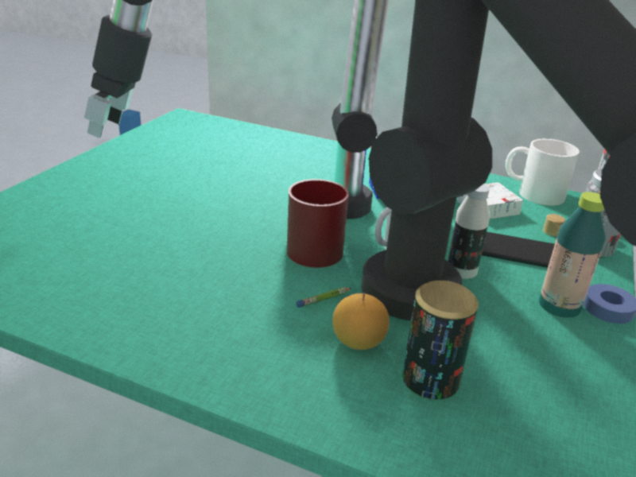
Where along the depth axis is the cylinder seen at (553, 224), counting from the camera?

Along the camera's viewing axis, the cylinder seen at (553, 224) is 101.1 centimeters out.

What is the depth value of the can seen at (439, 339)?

The distance from the camera to the can seen at (439, 339) is 63.2 centimeters.

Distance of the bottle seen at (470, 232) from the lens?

The distance between the lens and the bottle seen at (470, 232) is 85.7 centimeters.

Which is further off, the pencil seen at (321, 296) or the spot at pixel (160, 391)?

Of the pencil seen at (321, 296) and the spot at pixel (160, 391), the one with the larger depth is the pencil seen at (321, 296).

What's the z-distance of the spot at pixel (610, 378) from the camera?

Relative to the camera, the spot at pixel (610, 378) sits at a depth of 72.7 centimeters.

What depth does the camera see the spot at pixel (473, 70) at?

The camera is separated from the spot at pixel (473, 70) by 67.3 centimeters.

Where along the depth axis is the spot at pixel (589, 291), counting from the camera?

The distance from the camera to the spot at pixel (589, 291) comes out to 85.0 centimeters.

